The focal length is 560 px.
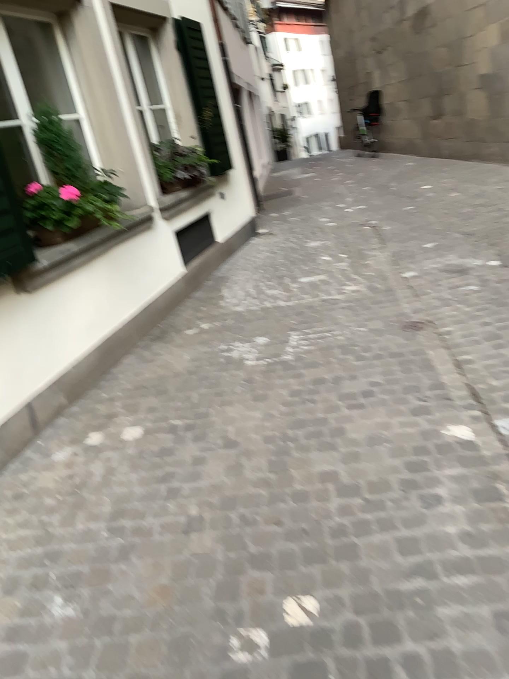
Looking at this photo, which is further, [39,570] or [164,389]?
[164,389]

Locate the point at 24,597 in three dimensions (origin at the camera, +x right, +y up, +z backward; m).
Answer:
(-0.81, -0.91, -1.98)

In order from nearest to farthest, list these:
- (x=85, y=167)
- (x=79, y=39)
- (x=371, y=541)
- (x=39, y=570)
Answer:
1. (x=371, y=541)
2. (x=39, y=570)
3. (x=85, y=167)
4. (x=79, y=39)

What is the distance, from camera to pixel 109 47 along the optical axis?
417 cm

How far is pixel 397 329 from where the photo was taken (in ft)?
12.0

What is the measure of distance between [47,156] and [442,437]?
291cm

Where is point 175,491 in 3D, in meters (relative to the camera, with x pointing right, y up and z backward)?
(-0.34, -0.65, -2.40)

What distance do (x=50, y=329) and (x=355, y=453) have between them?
1.93m

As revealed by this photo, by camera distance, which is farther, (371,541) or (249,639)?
(371,541)

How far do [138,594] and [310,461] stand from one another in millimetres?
901

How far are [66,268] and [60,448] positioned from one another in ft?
3.84

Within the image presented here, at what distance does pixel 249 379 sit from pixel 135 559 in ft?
4.69

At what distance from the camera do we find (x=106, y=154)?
4.40 metres

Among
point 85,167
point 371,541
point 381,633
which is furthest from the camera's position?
point 85,167

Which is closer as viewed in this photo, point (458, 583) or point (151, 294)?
point (458, 583)

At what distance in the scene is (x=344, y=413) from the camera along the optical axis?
9.07 ft

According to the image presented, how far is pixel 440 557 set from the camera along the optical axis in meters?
1.84

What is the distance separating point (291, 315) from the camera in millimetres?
4215

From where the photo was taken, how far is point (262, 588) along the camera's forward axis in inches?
71.9

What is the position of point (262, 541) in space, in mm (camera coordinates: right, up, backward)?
(25, -734, -2033)

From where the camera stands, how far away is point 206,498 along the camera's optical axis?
2318 millimetres

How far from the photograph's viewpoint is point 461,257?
4777mm

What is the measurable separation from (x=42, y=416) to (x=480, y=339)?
8.32ft
